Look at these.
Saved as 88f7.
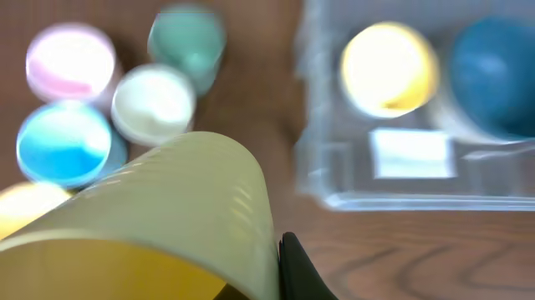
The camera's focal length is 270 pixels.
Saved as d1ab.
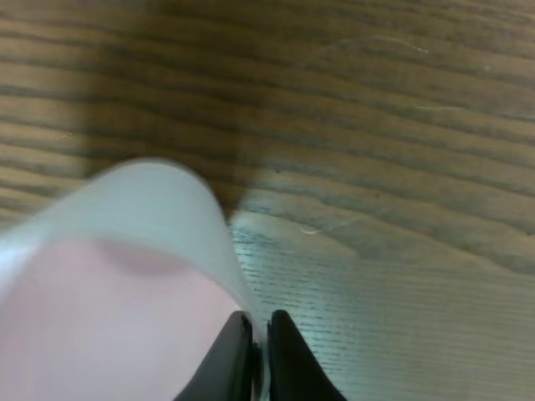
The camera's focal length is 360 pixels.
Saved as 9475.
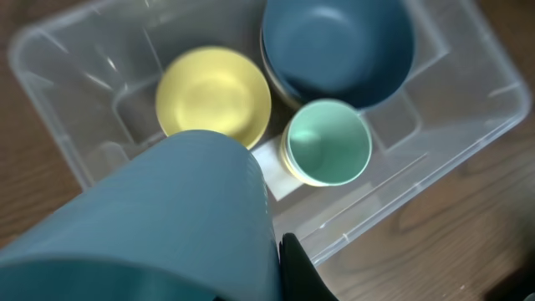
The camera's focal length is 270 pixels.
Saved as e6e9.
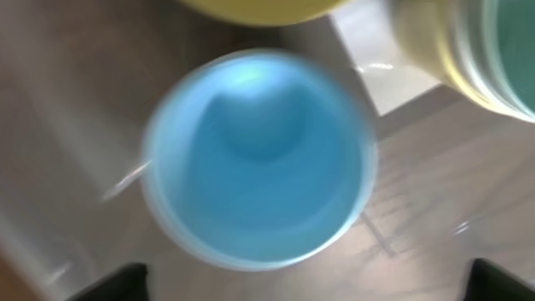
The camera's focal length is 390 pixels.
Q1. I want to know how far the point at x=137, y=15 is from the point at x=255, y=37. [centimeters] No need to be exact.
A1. About 7 cm.

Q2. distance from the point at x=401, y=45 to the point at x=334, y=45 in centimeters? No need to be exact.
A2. About 4 cm.

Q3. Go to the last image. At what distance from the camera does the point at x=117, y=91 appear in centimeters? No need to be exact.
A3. About 24 cm.

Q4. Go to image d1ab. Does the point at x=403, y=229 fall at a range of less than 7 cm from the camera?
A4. No.

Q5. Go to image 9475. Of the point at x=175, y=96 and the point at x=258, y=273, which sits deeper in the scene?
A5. The point at x=175, y=96.

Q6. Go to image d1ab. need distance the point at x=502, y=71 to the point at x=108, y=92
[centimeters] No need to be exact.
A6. About 16 cm.

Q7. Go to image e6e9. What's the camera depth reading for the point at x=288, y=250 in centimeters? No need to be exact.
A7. About 15 cm.

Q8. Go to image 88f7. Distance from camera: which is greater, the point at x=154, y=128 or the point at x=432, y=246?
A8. The point at x=432, y=246.

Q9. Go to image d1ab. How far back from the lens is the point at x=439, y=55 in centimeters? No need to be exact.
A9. About 14 cm.

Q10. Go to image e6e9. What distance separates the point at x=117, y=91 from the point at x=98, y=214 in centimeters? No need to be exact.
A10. About 8 cm.

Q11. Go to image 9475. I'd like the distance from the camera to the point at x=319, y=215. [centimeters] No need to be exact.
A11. About 36 cm.

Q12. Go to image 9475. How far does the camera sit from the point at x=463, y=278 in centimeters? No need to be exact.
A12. About 38 cm.

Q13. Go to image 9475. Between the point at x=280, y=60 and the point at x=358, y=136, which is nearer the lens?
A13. The point at x=358, y=136.

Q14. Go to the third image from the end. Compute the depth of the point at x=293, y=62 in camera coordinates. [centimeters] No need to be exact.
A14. About 14 cm.

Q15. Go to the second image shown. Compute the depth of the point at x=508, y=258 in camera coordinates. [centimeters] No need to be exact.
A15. About 18 cm.

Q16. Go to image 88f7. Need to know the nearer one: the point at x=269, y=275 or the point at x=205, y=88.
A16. The point at x=269, y=275.

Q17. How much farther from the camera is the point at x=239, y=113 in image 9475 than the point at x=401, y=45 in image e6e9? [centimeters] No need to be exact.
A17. 11 cm.

